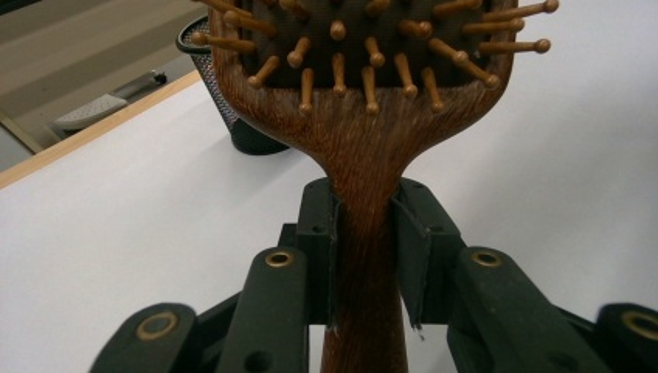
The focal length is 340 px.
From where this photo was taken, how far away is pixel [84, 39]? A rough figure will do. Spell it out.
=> One thousand one hundred forty-six millimetres.
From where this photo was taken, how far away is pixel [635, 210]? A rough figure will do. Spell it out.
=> One hundred eighty-five millimetres.
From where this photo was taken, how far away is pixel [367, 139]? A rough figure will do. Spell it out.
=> Eighty-six millimetres.
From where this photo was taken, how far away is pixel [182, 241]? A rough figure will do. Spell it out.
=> Two hundred forty-two millimetres.
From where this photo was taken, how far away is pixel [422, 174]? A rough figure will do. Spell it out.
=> Two hundred thirty-eight millimetres.
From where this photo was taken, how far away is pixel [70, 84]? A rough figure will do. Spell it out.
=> One thousand one hundred seventy-seven millimetres.
